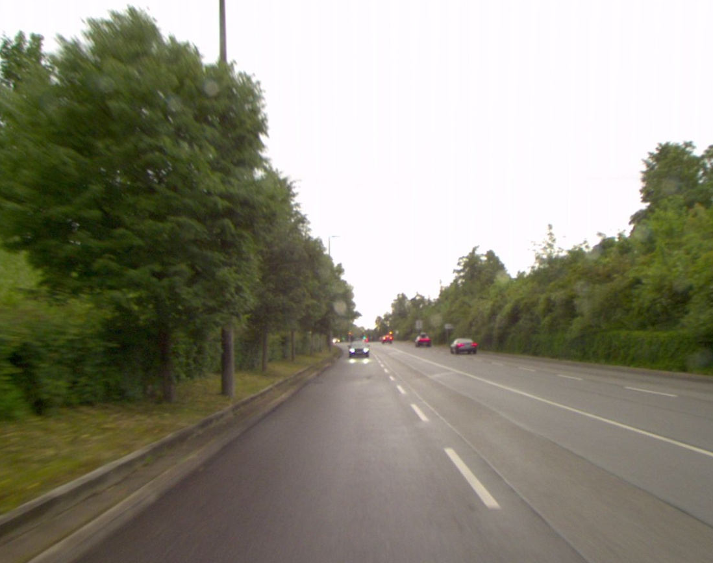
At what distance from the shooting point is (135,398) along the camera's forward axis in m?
10.5

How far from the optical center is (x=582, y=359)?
1191 inches

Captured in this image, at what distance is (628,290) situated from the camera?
27.6 metres

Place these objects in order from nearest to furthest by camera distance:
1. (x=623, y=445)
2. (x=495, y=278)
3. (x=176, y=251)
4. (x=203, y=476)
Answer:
(x=203, y=476) → (x=623, y=445) → (x=176, y=251) → (x=495, y=278)

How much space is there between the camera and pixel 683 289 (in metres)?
22.8

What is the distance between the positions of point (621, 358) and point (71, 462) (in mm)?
24471

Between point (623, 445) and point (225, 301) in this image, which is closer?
point (623, 445)

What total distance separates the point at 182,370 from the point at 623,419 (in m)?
9.88

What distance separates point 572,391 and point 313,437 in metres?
9.36

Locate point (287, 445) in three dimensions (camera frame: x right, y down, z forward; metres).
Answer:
(-1.11, 2.65, 9.23)

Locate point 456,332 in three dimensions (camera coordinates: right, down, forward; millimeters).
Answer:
(12722, 6734, 75013)

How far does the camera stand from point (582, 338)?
31116 millimetres

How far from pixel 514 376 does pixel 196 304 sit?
15503 mm

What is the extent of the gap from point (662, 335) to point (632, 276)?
5.22m

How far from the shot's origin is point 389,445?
8.96 metres

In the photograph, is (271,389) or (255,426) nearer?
(255,426)

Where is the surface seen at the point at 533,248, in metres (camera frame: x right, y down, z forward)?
(13.40, -2.33, 45.07)

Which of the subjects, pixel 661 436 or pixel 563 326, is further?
pixel 563 326

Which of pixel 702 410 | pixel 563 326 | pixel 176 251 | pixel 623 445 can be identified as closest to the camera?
pixel 623 445

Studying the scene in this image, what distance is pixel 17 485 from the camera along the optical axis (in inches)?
215

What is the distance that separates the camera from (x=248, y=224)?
11024 mm

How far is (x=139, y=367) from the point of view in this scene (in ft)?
36.5

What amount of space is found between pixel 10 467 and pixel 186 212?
4698 millimetres
